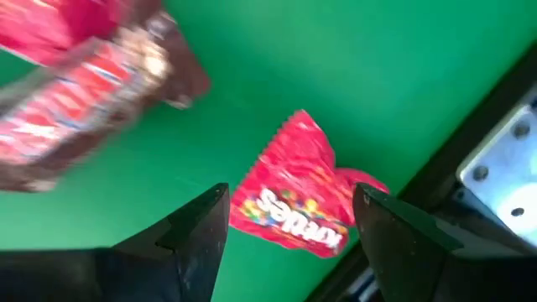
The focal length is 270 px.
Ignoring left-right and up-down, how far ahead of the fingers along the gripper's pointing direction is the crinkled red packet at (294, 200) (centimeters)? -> 2.7 cm
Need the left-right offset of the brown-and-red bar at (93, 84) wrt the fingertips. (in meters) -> left 0.074 m
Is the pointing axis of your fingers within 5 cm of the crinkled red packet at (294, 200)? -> yep
